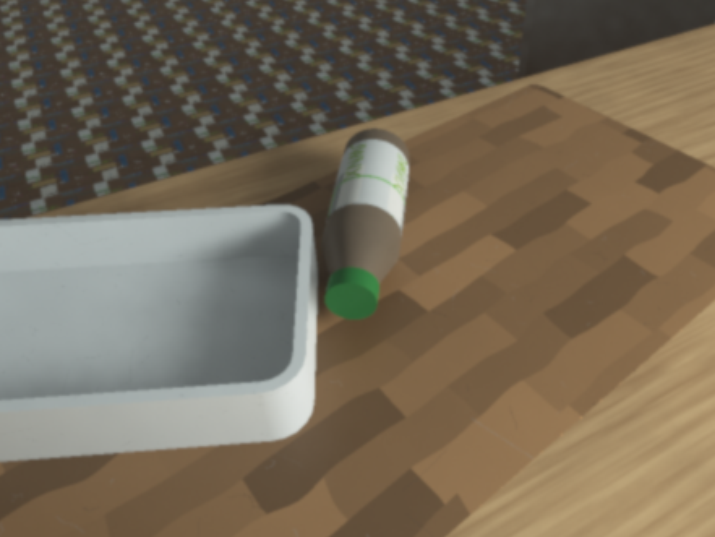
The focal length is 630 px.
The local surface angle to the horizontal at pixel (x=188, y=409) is 90 degrees.
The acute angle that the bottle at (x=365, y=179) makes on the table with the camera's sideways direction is 83 degrees.
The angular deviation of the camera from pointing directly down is 46 degrees.
